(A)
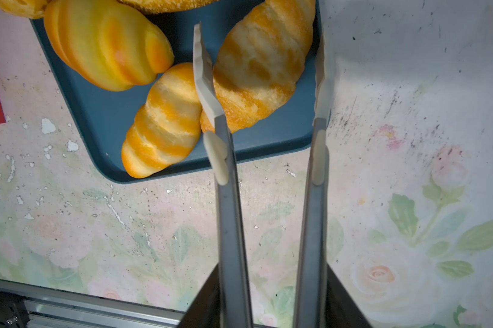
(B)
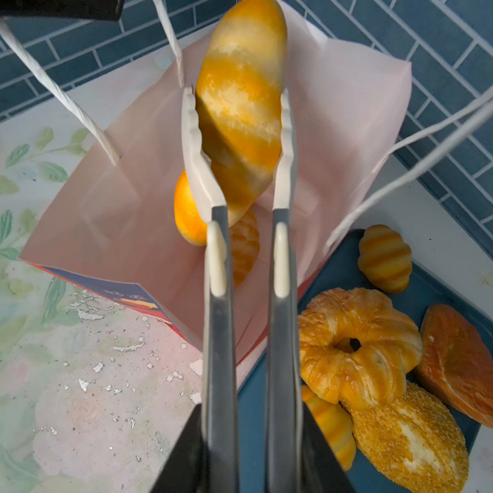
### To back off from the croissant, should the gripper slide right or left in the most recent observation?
Left

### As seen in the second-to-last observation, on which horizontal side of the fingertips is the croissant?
Left

